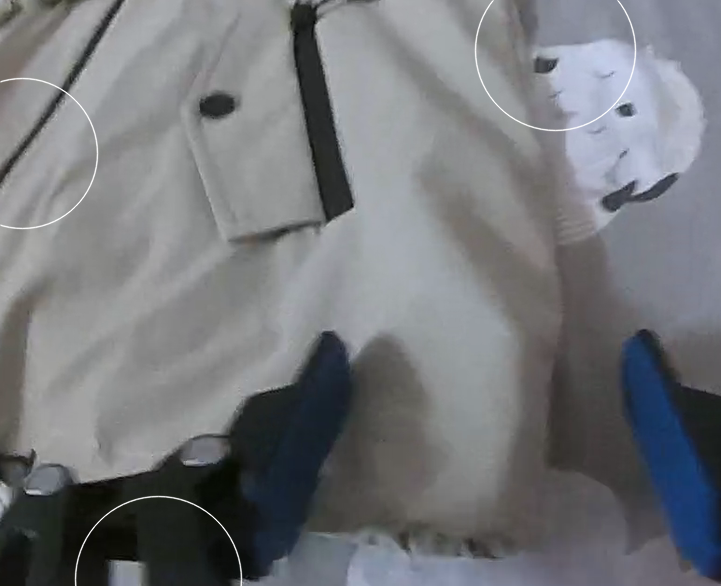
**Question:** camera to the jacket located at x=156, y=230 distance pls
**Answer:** about 7.1 inches

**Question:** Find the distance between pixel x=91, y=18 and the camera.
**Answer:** about 12.4 inches

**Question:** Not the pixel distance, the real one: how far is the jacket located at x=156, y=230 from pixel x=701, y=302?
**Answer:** about 6.4 inches

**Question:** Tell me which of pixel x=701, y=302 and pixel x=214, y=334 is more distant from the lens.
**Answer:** pixel x=214, y=334

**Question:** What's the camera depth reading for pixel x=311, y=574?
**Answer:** about 4.5 inches

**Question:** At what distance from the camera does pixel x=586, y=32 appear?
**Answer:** about 7.2 inches

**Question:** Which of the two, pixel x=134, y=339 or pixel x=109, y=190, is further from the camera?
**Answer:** pixel x=109, y=190

